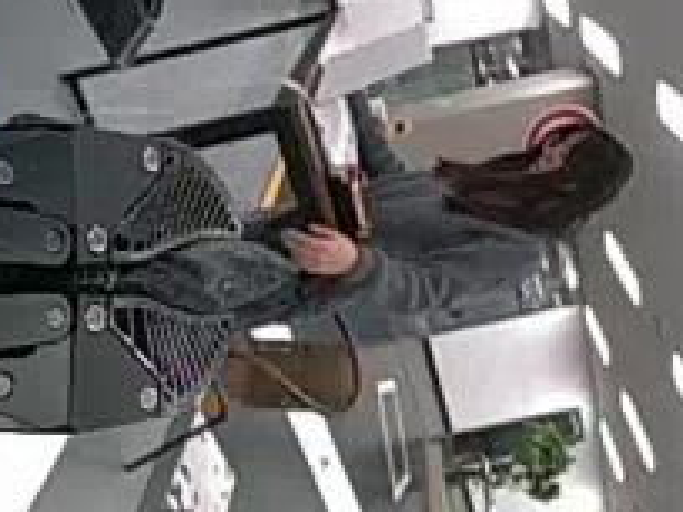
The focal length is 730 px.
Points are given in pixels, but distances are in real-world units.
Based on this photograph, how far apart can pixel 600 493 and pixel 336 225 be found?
9.811 metres

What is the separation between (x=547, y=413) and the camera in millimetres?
10641

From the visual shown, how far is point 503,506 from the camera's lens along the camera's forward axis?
1001.9cm

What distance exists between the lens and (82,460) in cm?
221.2

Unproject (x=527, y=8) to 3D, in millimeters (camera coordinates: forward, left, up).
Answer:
(7869, -2058, 2747)

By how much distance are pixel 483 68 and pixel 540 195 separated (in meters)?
6.771

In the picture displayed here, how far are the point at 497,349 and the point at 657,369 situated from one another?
4.164 metres

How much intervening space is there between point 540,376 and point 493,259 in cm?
957.3

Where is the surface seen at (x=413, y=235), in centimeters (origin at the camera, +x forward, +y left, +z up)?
(168.5, -17.1, 4.6)

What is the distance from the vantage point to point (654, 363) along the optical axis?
681.1 centimetres

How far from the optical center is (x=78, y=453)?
2.200 metres

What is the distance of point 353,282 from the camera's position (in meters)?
1.484

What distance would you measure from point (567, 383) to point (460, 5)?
19.078 ft

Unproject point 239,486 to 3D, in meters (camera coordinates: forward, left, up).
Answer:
(3.187, 0.421, -0.987)

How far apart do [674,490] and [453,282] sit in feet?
21.314

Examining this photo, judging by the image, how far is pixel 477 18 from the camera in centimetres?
791.2

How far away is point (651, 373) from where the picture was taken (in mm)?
6996

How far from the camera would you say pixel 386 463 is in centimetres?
658.6
